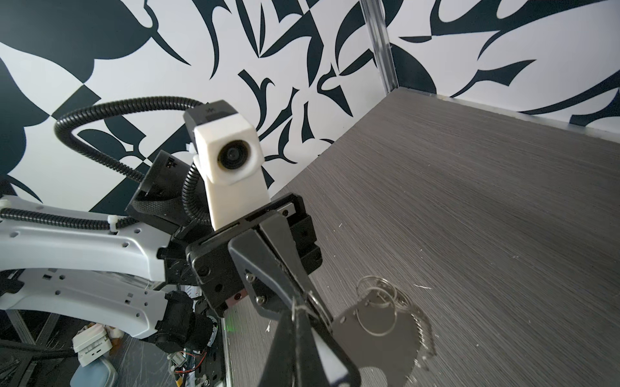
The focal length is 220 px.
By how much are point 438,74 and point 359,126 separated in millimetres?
217

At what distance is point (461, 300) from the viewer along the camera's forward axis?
0.299 meters

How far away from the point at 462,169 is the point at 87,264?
0.585 m

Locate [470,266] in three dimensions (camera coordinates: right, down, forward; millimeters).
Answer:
(255, 97, 315)

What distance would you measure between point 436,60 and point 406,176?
29.0 centimetres

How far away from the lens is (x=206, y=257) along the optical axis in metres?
0.147

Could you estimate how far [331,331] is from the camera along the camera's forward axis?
10.9cm

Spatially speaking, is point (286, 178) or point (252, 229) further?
point (286, 178)

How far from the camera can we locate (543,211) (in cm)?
30.6

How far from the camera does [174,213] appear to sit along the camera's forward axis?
20.4 centimetres

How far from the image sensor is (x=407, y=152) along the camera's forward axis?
1.614 feet

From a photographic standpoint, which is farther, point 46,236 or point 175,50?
point 175,50

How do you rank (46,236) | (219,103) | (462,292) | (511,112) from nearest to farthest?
(219,103), (46,236), (462,292), (511,112)

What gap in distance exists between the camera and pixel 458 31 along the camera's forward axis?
43.5cm

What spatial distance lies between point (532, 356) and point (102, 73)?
80.9cm

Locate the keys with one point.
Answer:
[332,360]

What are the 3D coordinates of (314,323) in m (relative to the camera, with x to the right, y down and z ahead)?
(0.009, 0.061, 0.111)

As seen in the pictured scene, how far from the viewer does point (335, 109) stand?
2.251ft
